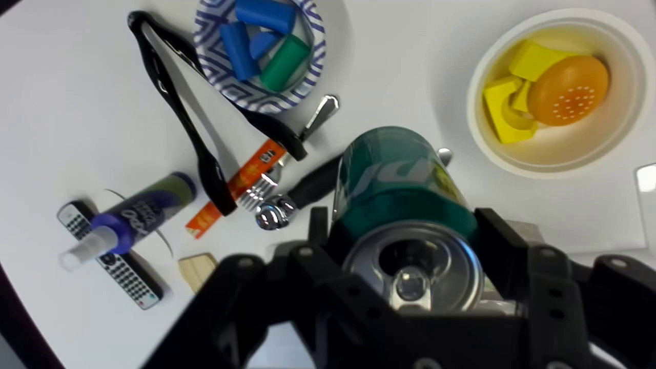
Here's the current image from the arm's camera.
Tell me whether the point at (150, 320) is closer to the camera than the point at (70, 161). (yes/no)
no

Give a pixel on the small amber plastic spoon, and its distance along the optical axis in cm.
I don't see the small amber plastic spoon anywhere in the frame.

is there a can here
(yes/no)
yes

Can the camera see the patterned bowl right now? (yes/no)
yes

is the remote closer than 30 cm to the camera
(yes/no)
no

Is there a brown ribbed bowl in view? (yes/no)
no

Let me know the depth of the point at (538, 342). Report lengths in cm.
7.5 cm

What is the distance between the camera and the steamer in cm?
I don't see any steamer in this image.

